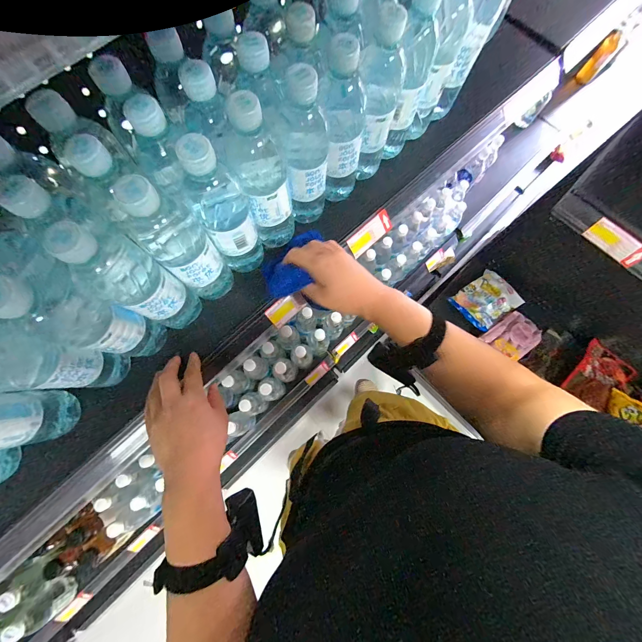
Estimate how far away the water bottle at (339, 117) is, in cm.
40.0
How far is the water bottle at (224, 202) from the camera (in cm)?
36.0
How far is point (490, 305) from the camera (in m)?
1.037
